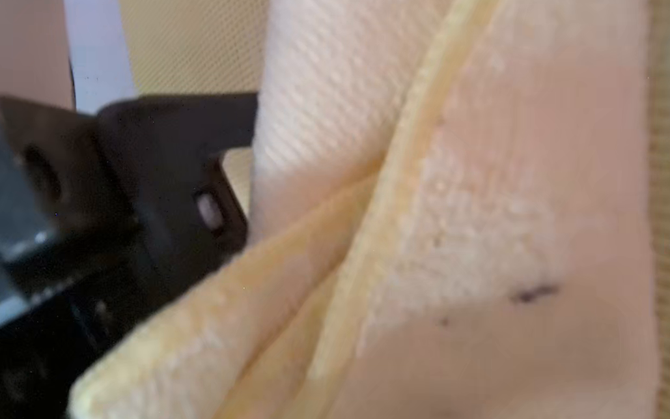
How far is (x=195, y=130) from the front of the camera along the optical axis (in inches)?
3.46

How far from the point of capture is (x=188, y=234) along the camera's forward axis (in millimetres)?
88

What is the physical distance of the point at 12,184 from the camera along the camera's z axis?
0.061 metres

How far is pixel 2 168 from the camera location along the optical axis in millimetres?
61

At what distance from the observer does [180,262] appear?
8.7 cm

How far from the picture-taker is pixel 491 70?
0.210ft
